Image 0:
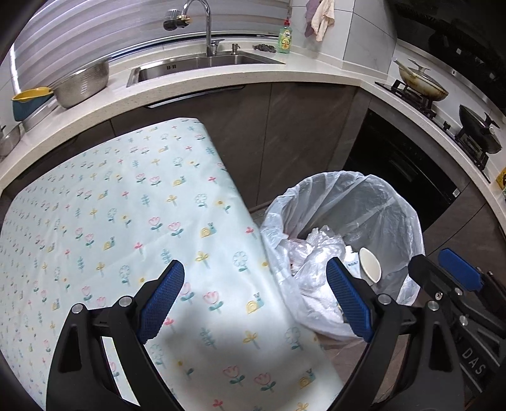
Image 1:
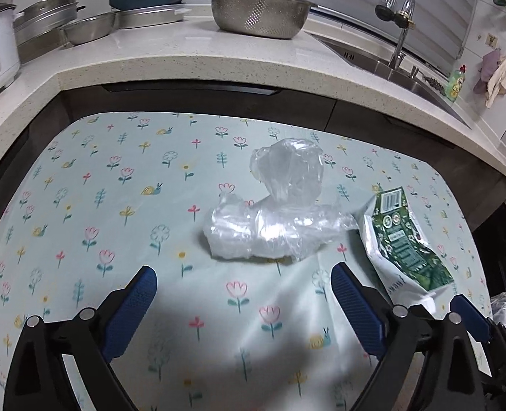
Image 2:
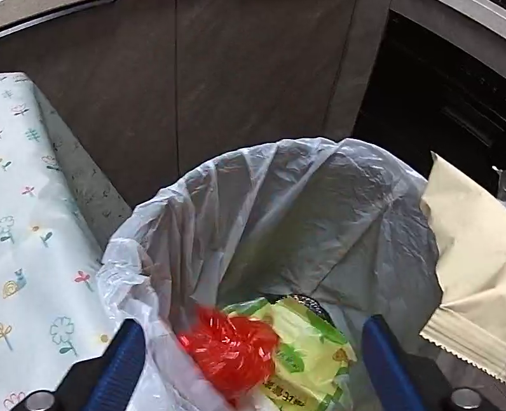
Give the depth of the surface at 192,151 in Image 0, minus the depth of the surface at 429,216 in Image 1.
8.0 cm
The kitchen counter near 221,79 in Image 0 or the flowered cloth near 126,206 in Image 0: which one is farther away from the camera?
The kitchen counter
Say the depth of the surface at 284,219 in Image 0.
29.6 cm
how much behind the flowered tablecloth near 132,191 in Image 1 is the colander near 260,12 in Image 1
15.2 cm
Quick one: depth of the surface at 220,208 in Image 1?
15.8 cm
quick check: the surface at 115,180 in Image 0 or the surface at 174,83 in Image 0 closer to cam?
The surface at 115,180 in Image 0
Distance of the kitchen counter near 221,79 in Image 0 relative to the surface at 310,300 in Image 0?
55.6 cm
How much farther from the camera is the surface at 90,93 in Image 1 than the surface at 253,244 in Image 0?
6.1 cm
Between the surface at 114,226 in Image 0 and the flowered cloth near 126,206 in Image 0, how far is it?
3.6 cm
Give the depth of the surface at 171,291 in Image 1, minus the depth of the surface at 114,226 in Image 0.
-6.8 cm
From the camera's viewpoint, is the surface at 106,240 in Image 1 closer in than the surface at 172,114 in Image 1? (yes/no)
Yes
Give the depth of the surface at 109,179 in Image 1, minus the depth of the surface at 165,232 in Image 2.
-7.6 cm
